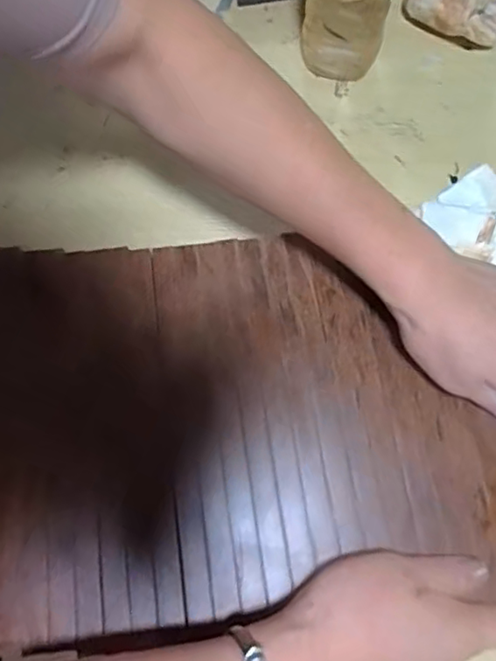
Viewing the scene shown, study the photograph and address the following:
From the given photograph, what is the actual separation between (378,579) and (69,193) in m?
0.37

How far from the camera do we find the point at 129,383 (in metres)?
0.39

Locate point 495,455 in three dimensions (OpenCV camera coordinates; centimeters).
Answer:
(15.0, 7.4, 37.4)

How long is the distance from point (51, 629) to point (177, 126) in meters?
0.29

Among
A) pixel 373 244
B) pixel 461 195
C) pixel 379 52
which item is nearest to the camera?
pixel 373 244

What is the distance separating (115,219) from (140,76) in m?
0.20

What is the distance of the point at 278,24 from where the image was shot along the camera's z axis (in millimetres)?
556

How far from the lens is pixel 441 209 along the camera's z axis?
41.3 cm

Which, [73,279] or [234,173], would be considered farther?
[73,279]

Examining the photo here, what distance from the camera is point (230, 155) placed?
0.33m

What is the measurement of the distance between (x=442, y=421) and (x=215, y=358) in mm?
148

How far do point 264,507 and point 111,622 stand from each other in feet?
0.35

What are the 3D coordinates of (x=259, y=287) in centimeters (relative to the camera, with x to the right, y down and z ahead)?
(0.7, -3.1, 40.6)

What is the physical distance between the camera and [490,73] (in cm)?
51.8

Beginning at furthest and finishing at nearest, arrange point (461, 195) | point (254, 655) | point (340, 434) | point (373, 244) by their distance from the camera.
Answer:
1. point (461, 195)
2. point (340, 434)
3. point (373, 244)
4. point (254, 655)

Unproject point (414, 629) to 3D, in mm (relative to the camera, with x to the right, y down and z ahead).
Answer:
(82, 147, 311)

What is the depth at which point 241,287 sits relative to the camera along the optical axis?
0.41 meters

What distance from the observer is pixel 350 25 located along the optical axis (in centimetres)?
45.2

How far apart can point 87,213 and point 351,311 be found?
24.2cm

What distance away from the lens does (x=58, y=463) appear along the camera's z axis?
0.37 metres

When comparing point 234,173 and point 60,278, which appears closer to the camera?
point 234,173

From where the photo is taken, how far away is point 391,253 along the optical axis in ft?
1.08
